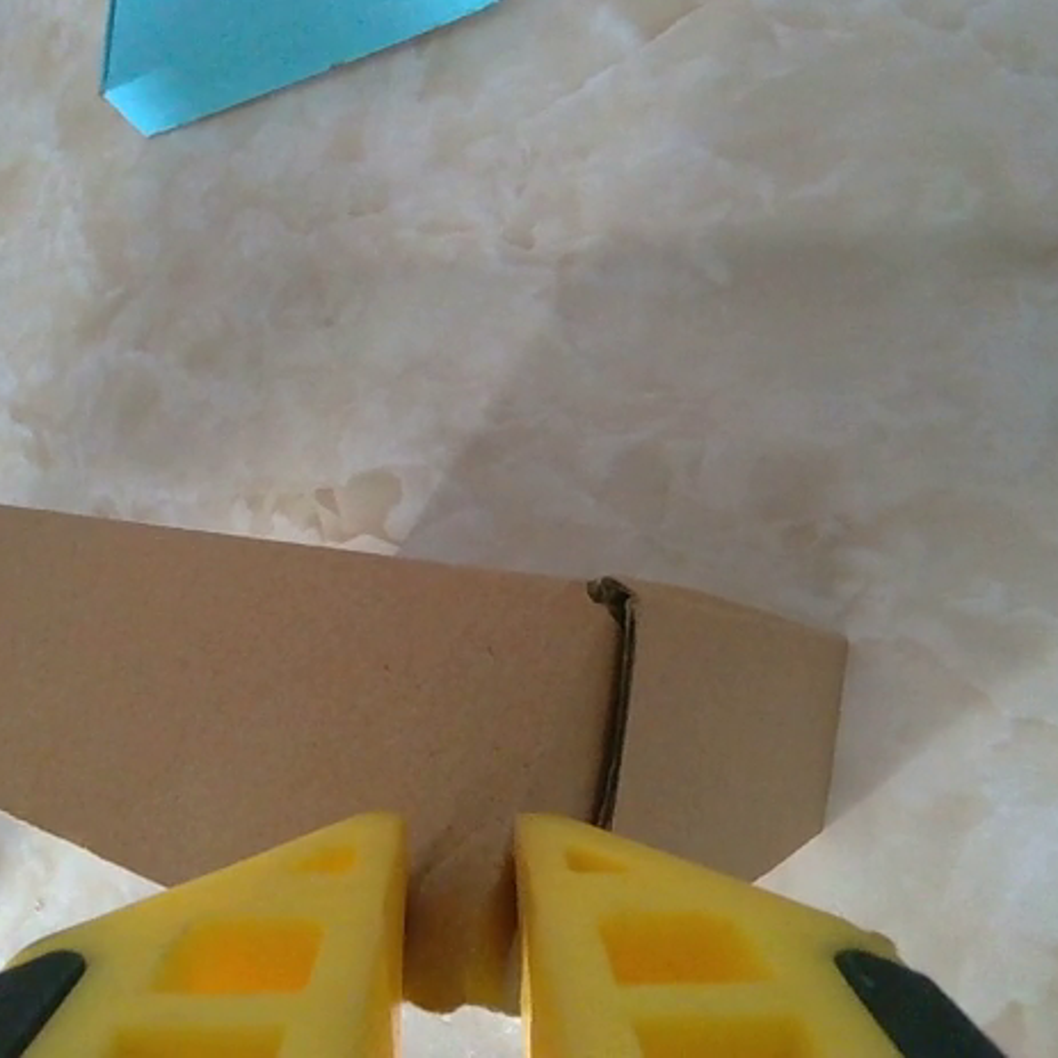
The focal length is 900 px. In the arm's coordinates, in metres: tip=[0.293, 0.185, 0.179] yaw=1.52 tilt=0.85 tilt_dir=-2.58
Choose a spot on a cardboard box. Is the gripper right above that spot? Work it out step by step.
Cardboard box: pixel (170, 698)
Going straight down, the gripper lands at: (463, 858)
Offset right in the picture ≈ -0.051 m
Offset up in the picture ≈ 0.017 m
Picture right, in the arm's axes = (cos(yaw), sin(yaw)) = (cos(1.52), sin(1.52)) = (0.051, 0.999)
Picture up, in the arm's axes = (-sin(yaw), cos(yaw)) = (-0.999, 0.051)
Move = offset right · picture right + offset up · picture up = -0.051 · (0.051, 0.999) + 0.017 · (-0.999, 0.051) = (-0.020, -0.050) m
Goal = tip + move = (0.293, 0.185) + (-0.020, -0.050) = (0.273, 0.135) m
Length of the move = √((-0.020)² + (-0.050)²) = 0.054 m
Lined up (within 0.02 m)? 0.054 ≥ 0.02, so no
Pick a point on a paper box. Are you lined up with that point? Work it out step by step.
Paper box: pixel (206, 35)
Going straight down, the gripper lands at: (463, 858)
Offset right in the picture ≈ -0.206 m
Offset up in the picture ≈ 0.288 m
Picture right, in the arm's axes = (cos(yaw), sin(yaw)) = (cos(1.52), sin(1.52)) = (0.051, 0.999)
Picture up, in the arm's axes = (-sin(yaw), cos(yaw)) = (-0.999, 0.051)
Move = offset right · picture right + offset up · picture up = -0.206 · (0.051, 0.999) + 0.288 · (-0.999, 0.051) = (-0.298, -0.191) m
Goal = tip + move = (0.293, 0.185) + (-0.298, -0.191) = (-0.005, -0.006) m
Length of the move = √((-0.298)² + (-0.191)²) = 0.354 m
Lined up (within 0.02 m)? 0.354 ≥ 0.02, so no
